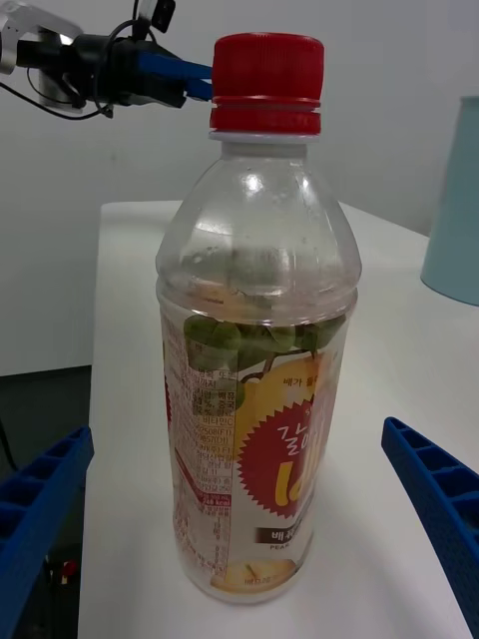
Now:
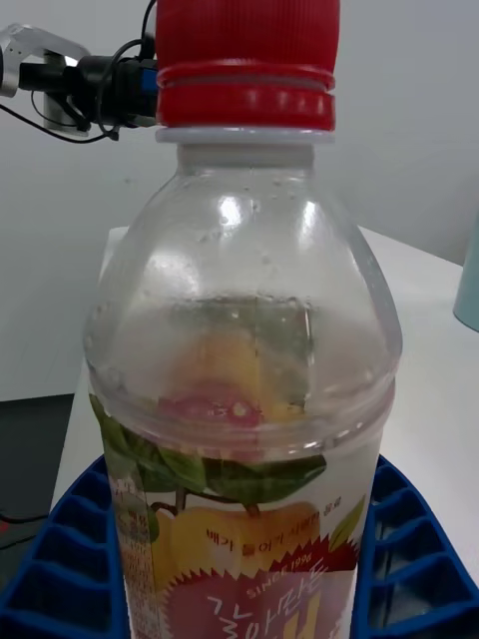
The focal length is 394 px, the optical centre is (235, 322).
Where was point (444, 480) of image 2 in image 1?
[399, 399]
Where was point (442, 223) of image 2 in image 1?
[420, 200]
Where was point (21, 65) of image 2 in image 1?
[18, 42]
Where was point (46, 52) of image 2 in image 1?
[41, 30]
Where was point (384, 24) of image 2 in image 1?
[366, 2]
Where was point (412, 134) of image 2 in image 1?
[392, 113]
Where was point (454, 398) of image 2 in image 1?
[413, 343]
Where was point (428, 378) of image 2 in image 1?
[393, 329]
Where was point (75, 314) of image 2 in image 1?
[65, 290]
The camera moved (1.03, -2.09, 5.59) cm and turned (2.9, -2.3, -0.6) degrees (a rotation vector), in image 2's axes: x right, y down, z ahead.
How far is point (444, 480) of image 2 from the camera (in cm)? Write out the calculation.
Match in image 1: (399, 399)
Lens distortion: small
Without the rotation = (399, 399) rotated by (-2.9, 2.3, 0.6) degrees = (419, 423)
Disparity in y = 423 - 480 = -57 px
Pixels from centre = 423 - 322 = 101 px
Depth = (focal length · move down - pixels from centre · move ahead) / disparity = (394 · (-2.09) - 101 · 5.59) / (-57) = (-823.46 - 564.59) / (-57) = -1388.05 / (-57) = 24.4 cm
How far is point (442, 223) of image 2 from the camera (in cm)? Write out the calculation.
Match in image 1: (420, 200)
Lens distortion: small
Without the rotation = (420, 200) rotated by (-2.9, 2.3, 0.6) degrees = (438, 221)
Disparity in x = 438 - 442 = -4 px, too small to triangulate
Depth by eye ≈ 167.6 cm
